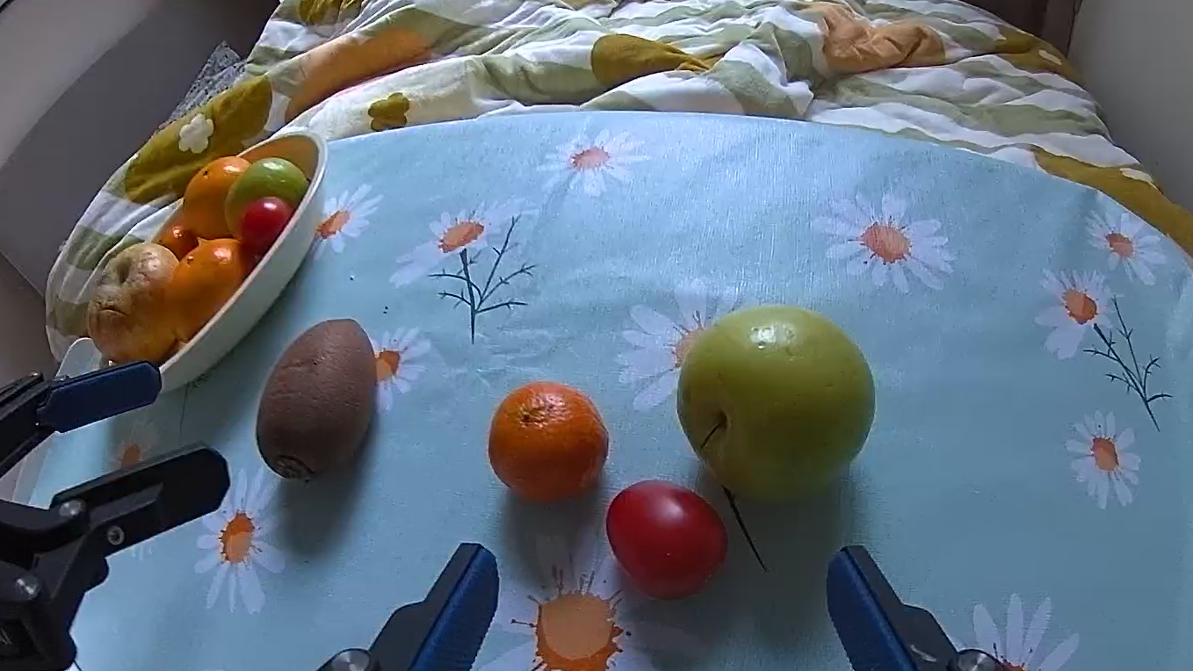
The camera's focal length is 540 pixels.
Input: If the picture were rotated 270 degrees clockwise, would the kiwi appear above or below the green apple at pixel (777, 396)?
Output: below
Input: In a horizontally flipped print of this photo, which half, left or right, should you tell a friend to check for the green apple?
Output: left
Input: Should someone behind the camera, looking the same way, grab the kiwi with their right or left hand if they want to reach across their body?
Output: right
